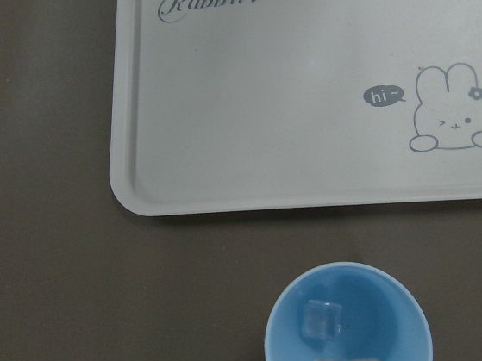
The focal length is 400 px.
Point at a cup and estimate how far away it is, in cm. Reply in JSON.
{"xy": [343, 312], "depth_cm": 25.7}
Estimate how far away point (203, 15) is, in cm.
32.2
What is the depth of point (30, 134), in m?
0.32
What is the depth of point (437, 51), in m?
0.29
